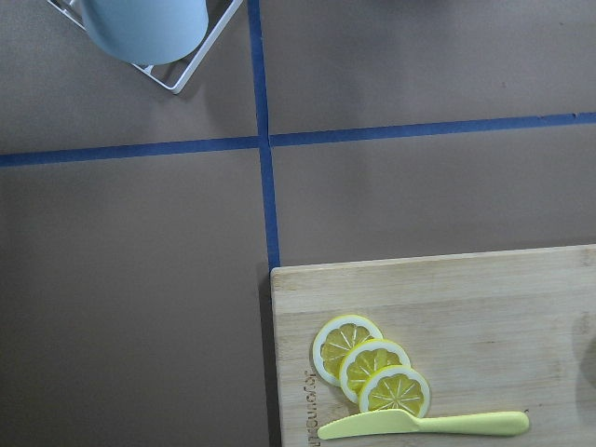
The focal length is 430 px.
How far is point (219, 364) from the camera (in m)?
0.362
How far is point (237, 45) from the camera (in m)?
0.357
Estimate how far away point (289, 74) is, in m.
0.359
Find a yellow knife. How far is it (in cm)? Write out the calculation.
Location: (382, 421)
Edges: (325, 424), (528, 420)
Size in the image = sqrt((528 - 325)^2 + (424 - 420)^2) = 203 px
Physical size ≈ 16.8 cm
Depth = focal length * physical size / size in the image = 430 * 16.8 / 203 = 35.6 cm
